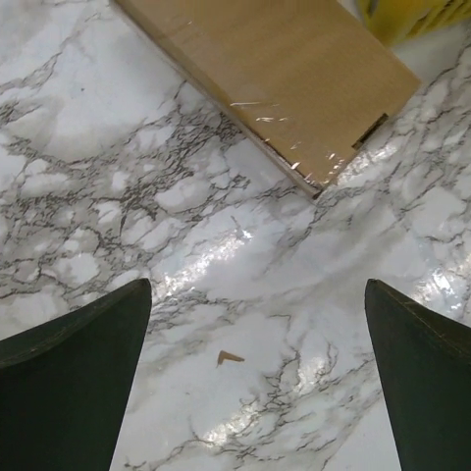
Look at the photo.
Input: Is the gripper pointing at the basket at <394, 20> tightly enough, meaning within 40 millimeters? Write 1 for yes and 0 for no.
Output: 0
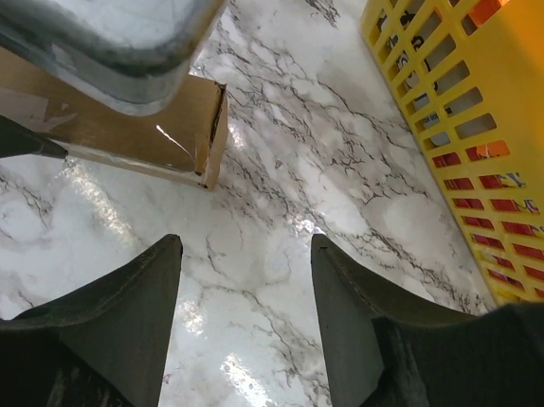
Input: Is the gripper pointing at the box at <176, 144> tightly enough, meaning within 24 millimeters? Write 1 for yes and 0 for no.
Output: 0
